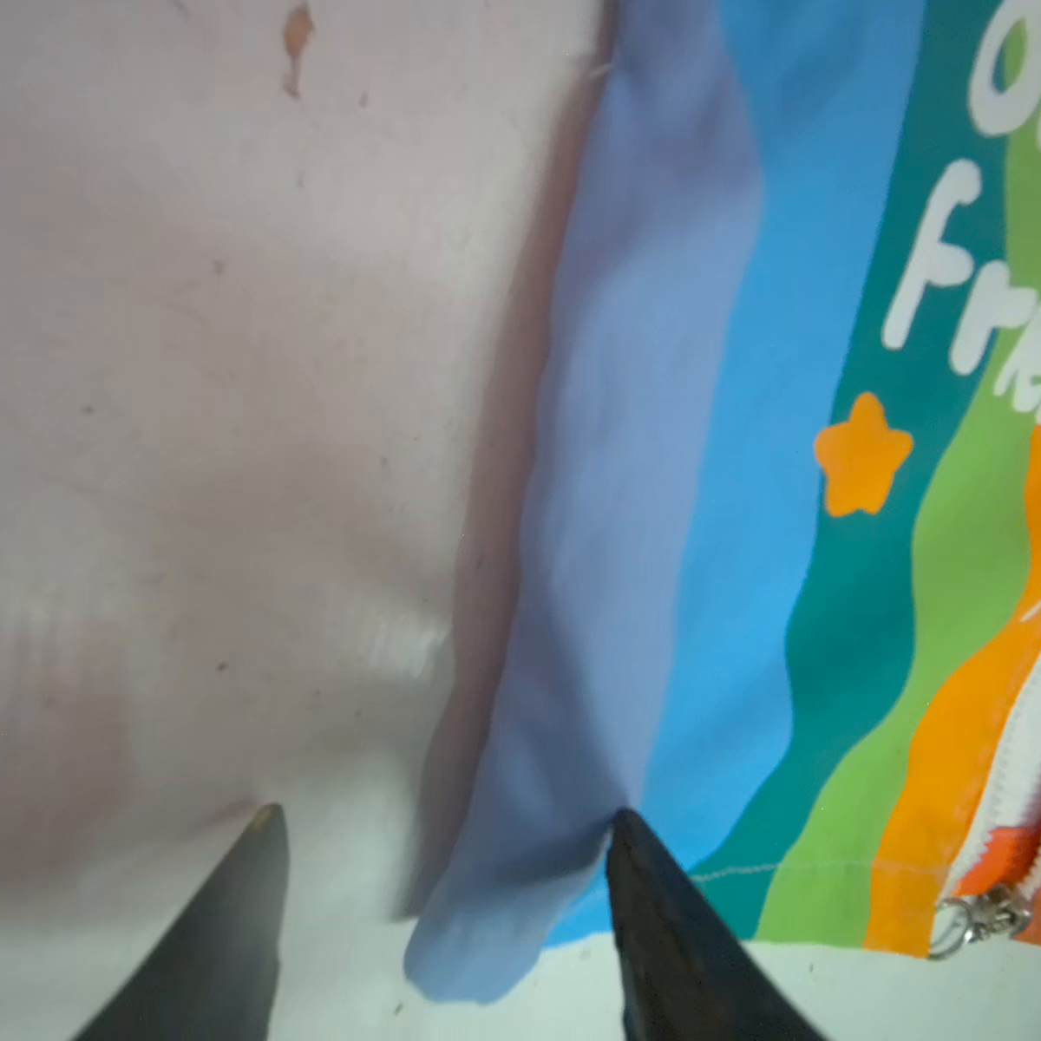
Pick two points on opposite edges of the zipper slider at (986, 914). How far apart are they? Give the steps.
Physical size ~ 3.0 cm
Edge pixels: (935, 931), (1028, 902)
Size in the image = sqrt((1028 - 935)**2 + (931 - 902)**2) = 97 px
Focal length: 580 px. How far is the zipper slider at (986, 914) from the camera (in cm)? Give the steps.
Depth = focal length * physical size / size in the image = 580 * 3.0 / 97 = 17.9 cm
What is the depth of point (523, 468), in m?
0.102
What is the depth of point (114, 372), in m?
0.081
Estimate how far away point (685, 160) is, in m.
0.086
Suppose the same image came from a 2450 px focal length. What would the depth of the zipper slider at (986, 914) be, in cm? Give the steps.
Depth = focal length * physical size / size in the image = 2450 * 3.0 / 97 = 75.8 cm
